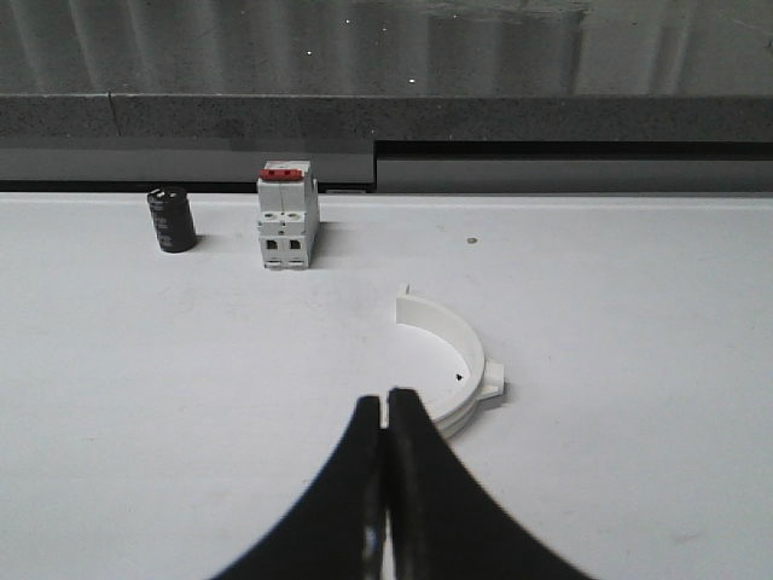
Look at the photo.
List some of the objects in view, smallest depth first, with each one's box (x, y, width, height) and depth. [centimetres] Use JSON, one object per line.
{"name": "white curved plastic part", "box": [396, 284, 108, 155], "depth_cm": 33.5}
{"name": "black cylinder", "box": [147, 186, 50, 67], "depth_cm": 46.1}

